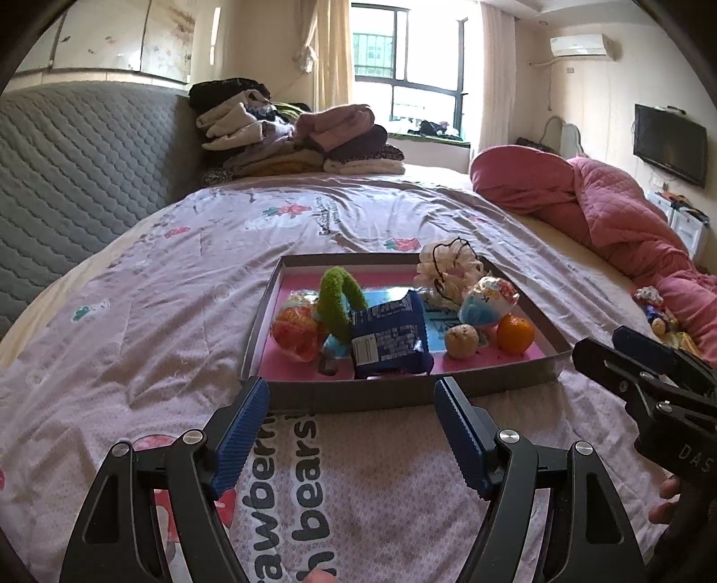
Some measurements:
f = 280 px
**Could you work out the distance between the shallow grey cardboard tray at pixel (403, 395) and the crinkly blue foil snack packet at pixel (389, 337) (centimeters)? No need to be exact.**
5 cm

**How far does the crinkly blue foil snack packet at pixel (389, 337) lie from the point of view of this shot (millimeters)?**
202 mm

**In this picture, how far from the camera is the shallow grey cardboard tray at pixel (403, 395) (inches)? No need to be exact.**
8 in

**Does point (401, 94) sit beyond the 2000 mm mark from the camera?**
yes

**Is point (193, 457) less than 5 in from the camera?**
yes

